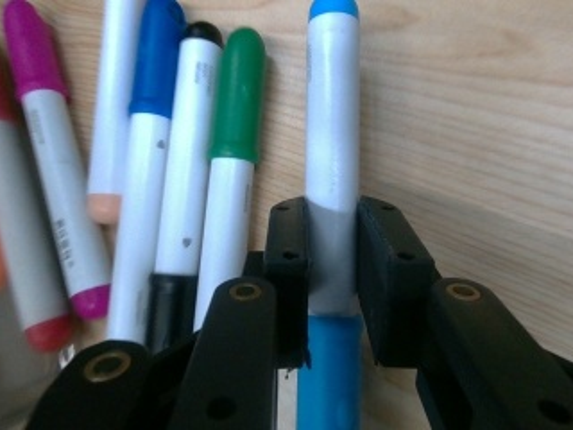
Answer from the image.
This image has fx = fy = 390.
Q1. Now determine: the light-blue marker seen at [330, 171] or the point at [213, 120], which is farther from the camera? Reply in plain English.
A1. My answer is the point at [213, 120].

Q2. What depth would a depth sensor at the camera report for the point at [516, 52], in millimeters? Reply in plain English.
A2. It's about 120 millimeters away.

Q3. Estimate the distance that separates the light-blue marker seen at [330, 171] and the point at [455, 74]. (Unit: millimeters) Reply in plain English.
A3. approx 63 millimeters

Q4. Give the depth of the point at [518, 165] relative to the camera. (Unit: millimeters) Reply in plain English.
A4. Close to 116 millimeters.

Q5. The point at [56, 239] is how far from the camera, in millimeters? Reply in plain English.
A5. About 140 millimeters.

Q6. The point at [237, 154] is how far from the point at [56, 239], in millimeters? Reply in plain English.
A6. Straight line: 74 millimeters.

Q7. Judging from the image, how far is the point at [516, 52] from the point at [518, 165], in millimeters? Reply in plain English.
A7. Close to 36 millimeters.

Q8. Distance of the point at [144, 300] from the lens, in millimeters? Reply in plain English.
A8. I'd estimate 129 millimeters.

